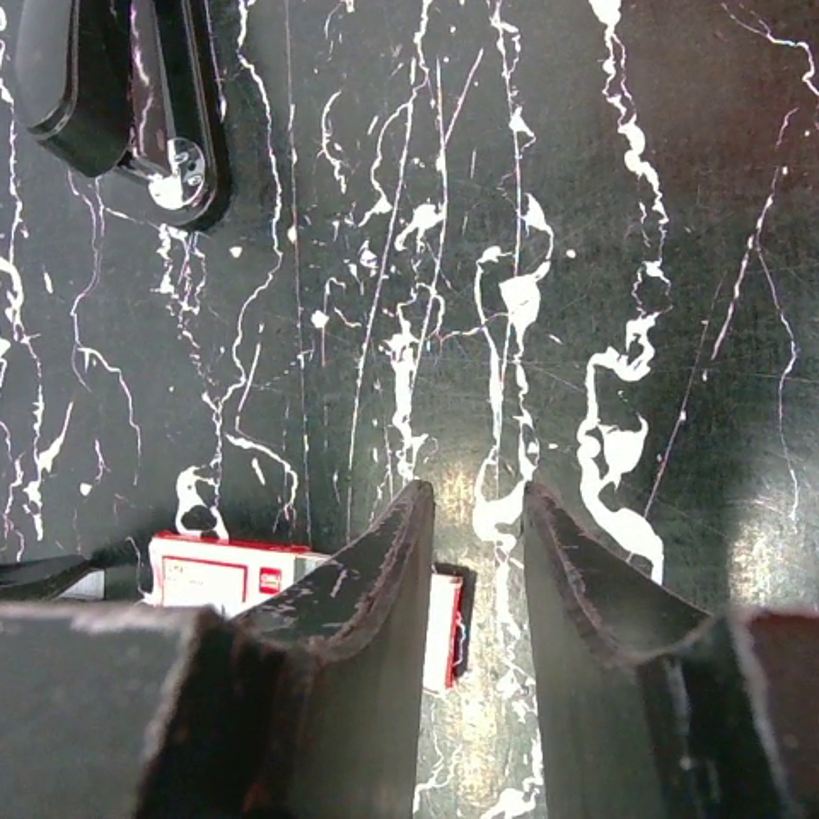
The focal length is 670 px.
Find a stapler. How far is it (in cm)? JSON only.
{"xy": [115, 77], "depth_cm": 22.6}
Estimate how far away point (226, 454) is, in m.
0.270
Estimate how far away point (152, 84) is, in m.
0.252
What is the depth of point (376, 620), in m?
0.076
